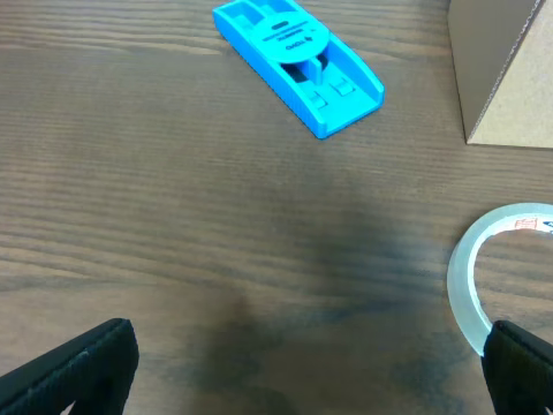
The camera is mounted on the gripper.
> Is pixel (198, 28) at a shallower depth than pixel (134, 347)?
no
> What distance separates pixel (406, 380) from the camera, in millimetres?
162 mm
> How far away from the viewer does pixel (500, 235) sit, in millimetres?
191 mm
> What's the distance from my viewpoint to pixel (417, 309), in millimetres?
177 mm
